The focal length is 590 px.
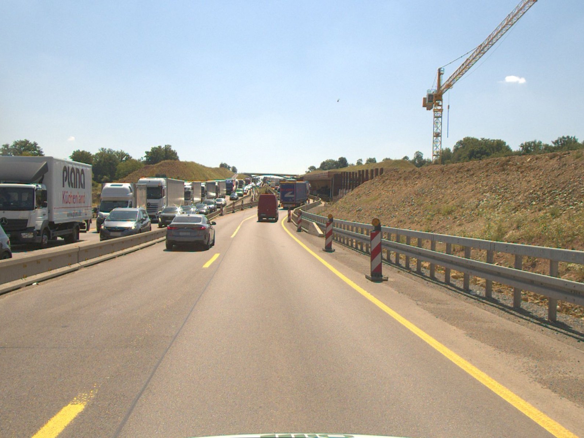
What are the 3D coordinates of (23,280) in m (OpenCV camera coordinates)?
(-5.53, 1.20, 12.02)

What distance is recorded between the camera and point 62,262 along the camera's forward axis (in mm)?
14450

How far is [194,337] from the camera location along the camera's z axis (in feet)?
24.7

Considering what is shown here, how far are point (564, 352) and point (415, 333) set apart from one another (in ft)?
6.00

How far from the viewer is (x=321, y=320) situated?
8.82 metres

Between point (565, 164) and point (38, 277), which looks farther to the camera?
point (565, 164)

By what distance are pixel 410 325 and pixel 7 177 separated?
774 inches

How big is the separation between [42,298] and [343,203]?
57748 mm

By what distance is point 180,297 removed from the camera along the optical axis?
11.0 meters

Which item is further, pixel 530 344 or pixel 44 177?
pixel 44 177

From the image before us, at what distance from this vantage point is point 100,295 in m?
11.1

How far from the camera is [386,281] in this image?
14.5 m

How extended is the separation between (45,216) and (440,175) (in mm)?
30632

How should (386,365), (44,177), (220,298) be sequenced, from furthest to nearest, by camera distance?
1. (44,177)
2. (220,298)
3. (386,365)

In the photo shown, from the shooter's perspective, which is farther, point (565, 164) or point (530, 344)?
point (565, 164)

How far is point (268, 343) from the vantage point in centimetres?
725

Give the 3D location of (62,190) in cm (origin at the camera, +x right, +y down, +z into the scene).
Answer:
(-1003, -119, 2551)

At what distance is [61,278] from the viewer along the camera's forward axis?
1382 centimetres

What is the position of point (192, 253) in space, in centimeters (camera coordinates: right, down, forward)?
(-378, 125, 2232)

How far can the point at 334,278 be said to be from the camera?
14.9 m

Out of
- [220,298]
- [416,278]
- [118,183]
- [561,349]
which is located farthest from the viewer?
[118,183]

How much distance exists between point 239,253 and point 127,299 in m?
12.0

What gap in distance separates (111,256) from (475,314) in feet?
41.9
